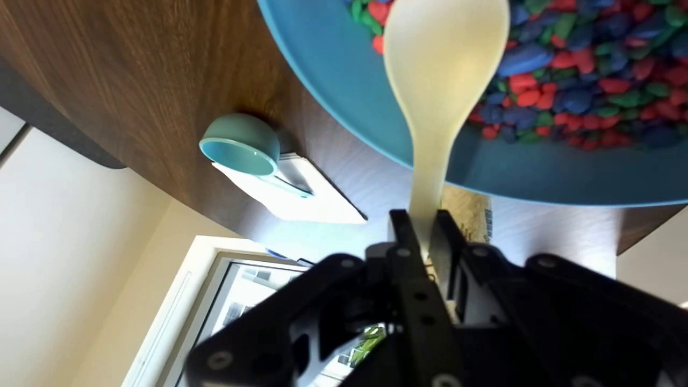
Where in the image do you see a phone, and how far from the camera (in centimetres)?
I can't spot any phone.
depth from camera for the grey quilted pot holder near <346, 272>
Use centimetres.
There isn't a grey quilted pot holder in this view.
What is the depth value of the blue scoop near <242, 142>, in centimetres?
The depth is 28.4 centimetres.
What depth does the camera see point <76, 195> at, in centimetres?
It's roughly 154.0 centimetres from the lens.
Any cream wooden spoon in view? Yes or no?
yes
